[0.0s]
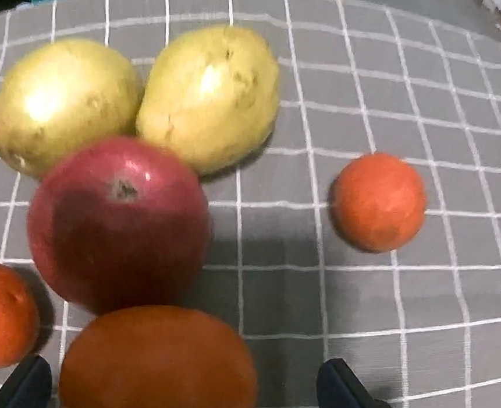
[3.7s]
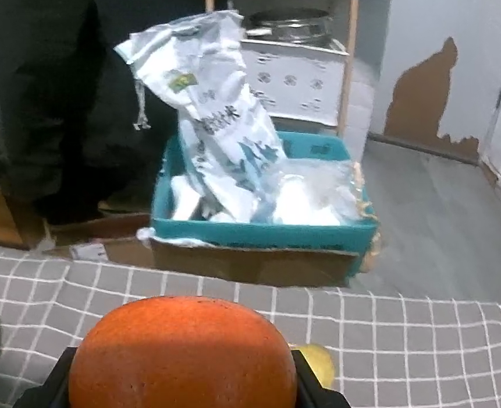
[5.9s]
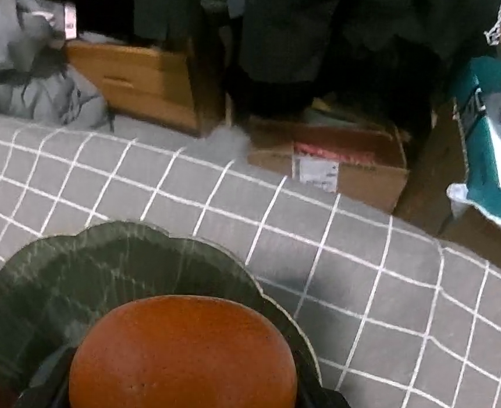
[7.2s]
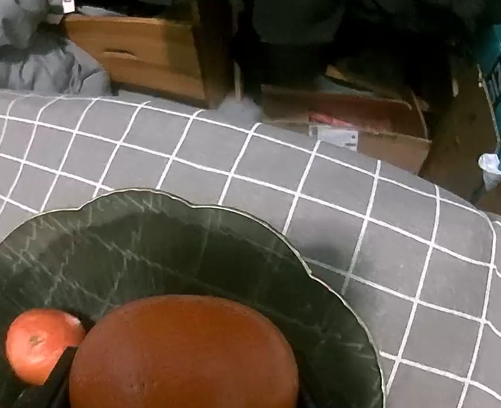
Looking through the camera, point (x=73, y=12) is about 64.6 cm away.
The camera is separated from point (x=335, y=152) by 21.5 cm.
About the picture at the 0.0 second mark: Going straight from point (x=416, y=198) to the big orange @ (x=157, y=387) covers 12.8 cm.
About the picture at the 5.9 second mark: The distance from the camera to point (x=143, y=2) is 43.7 cm.
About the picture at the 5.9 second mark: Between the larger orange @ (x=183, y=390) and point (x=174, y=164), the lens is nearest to the larger orange @ (x=183, y=390).
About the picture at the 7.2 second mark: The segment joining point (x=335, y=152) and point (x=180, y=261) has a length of 11.2 cm.
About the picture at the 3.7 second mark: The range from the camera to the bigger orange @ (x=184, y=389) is 6.8 cm.
